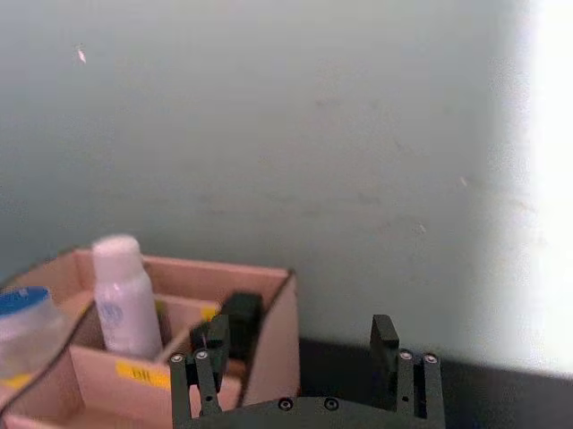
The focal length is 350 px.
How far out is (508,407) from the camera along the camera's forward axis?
1.098 feet

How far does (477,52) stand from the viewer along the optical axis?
1.052ft

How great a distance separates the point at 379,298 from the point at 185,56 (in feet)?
1.185

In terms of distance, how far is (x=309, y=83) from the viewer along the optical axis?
1.213 ft

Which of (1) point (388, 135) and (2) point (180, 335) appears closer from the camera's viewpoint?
(2) point (180, 335)

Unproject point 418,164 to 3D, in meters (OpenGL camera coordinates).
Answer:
(0.139, 0.052, -0.365)

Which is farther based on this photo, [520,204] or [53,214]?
[53,214]

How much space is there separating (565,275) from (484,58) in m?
0.232

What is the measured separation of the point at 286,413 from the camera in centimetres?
10.0

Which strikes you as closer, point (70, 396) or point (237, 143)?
point (70, 396)

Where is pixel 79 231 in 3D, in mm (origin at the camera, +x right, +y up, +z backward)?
(-311, -26, -531)

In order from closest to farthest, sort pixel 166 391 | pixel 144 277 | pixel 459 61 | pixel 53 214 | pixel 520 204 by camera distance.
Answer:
pixel 166 391 → pixel 144 277 → pixel 459 61 → pixel 520 204 → pixel 53 214

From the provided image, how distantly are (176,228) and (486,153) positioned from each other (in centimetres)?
37.7

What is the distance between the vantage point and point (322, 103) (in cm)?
37.3

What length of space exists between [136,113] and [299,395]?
0.382 meters

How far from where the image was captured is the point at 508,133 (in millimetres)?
334

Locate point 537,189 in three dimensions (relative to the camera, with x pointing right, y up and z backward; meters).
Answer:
(0.247, 0.025, -0.340)

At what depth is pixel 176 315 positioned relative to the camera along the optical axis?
1.056ft

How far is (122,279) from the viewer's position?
0.901 ft

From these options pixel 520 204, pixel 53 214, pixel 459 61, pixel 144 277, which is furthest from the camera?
pixel 53 214

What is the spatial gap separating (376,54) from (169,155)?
269 millimetres

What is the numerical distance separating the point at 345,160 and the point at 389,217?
80 millimetres

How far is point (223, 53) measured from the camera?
0.385 metres
